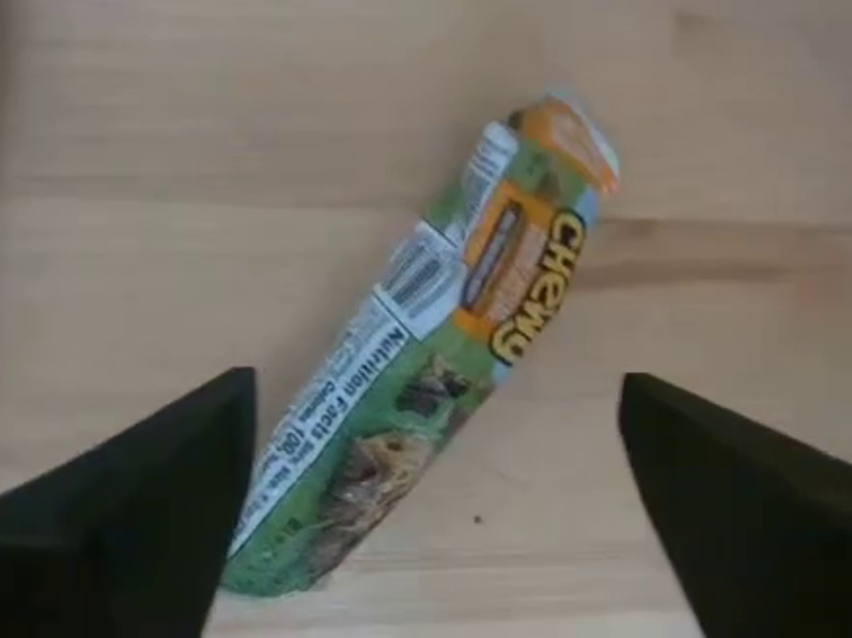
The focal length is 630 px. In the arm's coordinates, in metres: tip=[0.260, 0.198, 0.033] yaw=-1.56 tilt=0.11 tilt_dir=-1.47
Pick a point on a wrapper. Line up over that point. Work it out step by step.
Wrapper: at (459, 307)
Where the gripper would land: (423, 327)
Offset right in the image ≈ 0.007 m
Offset up in the image ≈ 0.005 m
Image right, in the arm's axes = (cos(yaw), sin(yaw)) = (cos(-1.56), sin(-1.56)) = (0.011, -1.000)
Image up, in the arm's axes = (-sin(yaw), cos(yaw)) = (1.000, 0.011)
Move = offset right × image right + offset up × image up = 0.007 × (0.011, -1.000) + 0.005 × (1.000, 0.011) = (0.005, -0.007) m
Target = tip + move = (0.260, 0.198) + (0.005, -0.007) = (0.265, 0.191) m
Length of the move = √(0.005² + (-0.007)²) = 0.009 m
Already lined up (within 0.02 m)? 0.009 < 0.02, so yes
